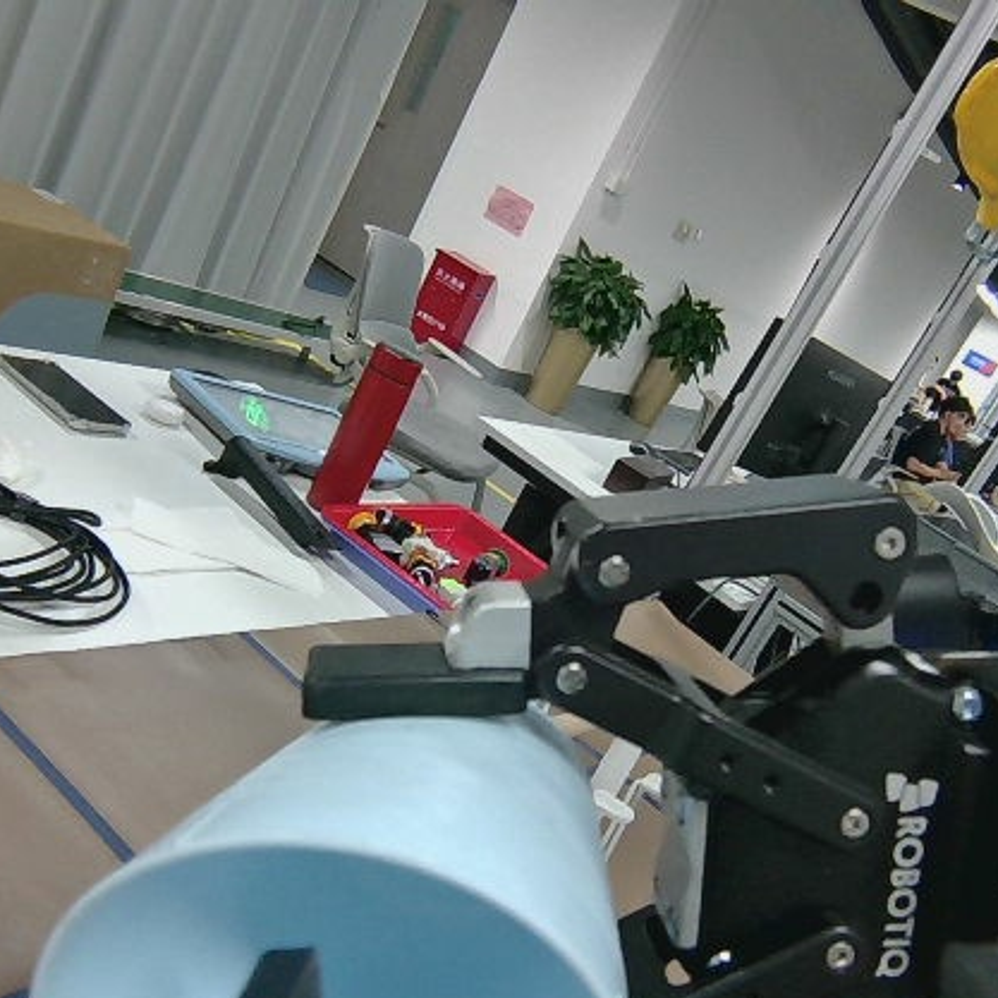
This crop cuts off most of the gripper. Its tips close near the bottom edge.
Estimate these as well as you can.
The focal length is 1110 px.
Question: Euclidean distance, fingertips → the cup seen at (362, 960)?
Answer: About 4.1 centimetres

